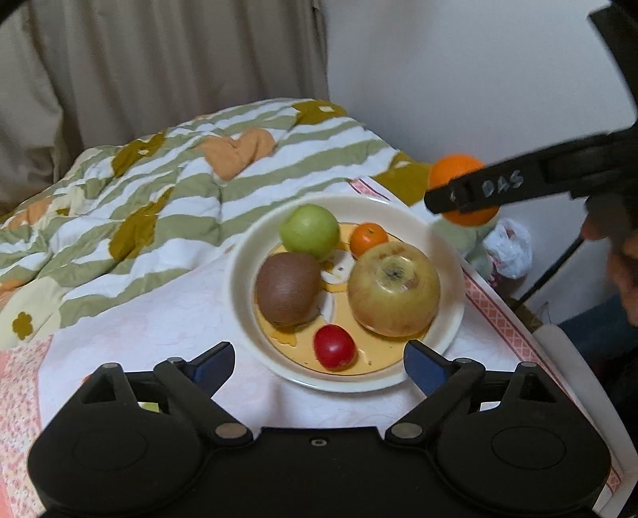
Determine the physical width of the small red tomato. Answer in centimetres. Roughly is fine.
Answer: 3 cm
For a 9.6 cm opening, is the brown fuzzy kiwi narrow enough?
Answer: Yes
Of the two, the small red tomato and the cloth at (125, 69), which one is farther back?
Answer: The cloth
